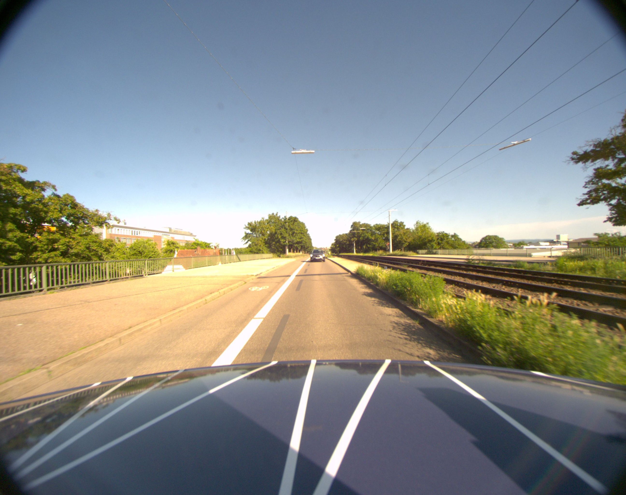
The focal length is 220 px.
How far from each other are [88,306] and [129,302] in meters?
0.90

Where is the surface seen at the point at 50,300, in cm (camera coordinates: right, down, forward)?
(-833, 160, 694)

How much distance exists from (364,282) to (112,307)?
8617mm

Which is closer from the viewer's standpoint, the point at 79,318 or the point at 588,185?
the point at 79,318

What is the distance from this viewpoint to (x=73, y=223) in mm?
12764

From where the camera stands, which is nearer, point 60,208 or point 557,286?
point 557,286

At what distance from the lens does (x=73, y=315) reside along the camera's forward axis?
5.50 m

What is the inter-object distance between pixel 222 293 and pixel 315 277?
574cm

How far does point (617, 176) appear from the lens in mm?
12659

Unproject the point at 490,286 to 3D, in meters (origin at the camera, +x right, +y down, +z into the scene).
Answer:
(5.90, 1.23, 7.36)

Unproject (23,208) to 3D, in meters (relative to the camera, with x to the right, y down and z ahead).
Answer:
(-11.91, -1.67, 9.00)

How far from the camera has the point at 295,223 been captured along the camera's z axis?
6075 centimetres

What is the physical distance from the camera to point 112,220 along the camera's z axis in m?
12.7

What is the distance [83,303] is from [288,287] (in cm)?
666

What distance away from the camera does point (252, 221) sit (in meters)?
54.2

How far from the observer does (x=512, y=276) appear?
9579 millimetres

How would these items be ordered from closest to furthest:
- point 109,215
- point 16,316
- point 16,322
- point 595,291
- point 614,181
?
point 16,322 → point 16,316 → point 595,291 → point 109,215 → point 614,181

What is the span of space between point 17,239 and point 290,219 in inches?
2151

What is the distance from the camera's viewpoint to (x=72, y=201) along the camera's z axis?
37.5ft

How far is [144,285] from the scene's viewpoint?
32.0 ft

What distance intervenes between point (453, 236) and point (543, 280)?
45.6 m

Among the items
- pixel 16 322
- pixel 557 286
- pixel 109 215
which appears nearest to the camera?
pixel 16 322

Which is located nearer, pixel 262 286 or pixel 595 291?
pixel 595 291
